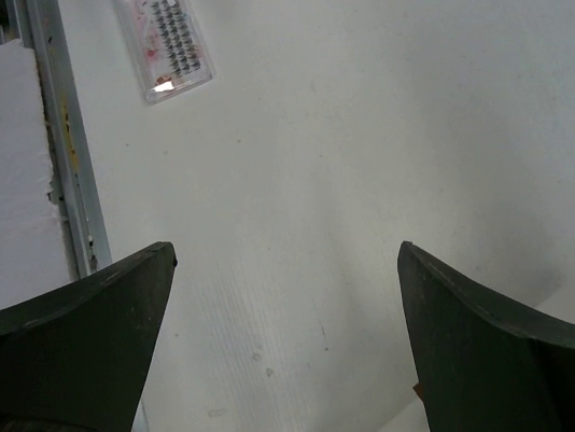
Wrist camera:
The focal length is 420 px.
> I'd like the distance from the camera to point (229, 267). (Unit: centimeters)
34.7cm
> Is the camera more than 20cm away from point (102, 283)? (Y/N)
N
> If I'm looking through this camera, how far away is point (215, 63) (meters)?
0.377m
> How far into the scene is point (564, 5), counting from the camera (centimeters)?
33.5cm
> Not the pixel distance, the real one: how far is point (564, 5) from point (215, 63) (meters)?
0.300m
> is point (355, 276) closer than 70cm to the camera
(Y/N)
Y
